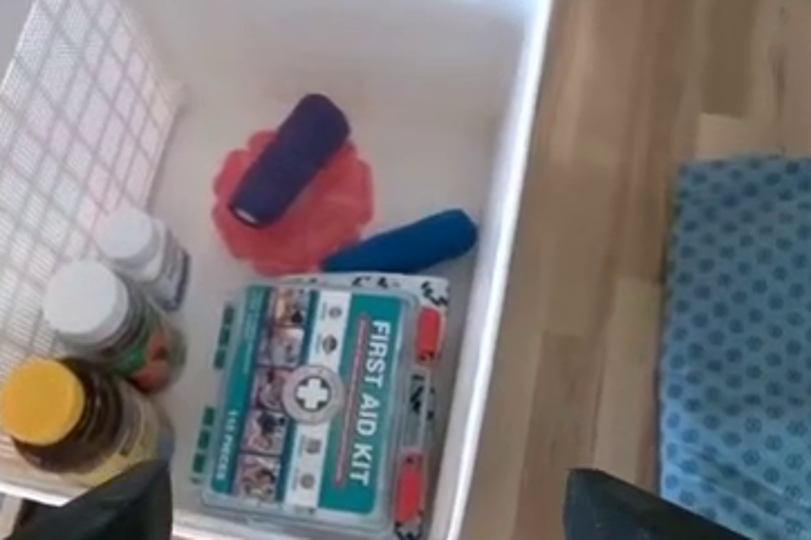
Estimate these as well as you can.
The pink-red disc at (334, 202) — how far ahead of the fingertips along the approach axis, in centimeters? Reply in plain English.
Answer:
In the gripper's forward direction, the gap from the tips to the pink-red disc at (334, 202) measures 45.0cm.
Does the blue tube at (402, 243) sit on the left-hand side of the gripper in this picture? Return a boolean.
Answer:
false
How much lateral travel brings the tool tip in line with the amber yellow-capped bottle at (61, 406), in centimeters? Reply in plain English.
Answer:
With respect to the gripper tips, the lateral displacement of the amber yellow-capped bottle at (61, 406) is 15.2cm left.
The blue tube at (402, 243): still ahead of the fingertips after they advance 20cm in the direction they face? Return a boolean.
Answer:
true
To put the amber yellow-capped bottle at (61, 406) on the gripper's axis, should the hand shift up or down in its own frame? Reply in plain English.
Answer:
In the gripper frame, pointing straight at the amber yellow-capped bottle at (61, 406) requires the gripper to move down.
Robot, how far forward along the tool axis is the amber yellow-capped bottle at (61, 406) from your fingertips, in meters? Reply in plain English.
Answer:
The along-axis distance from the fingertips to the amber yellow-capped bottle at (61, 406) works out to 0.279m.
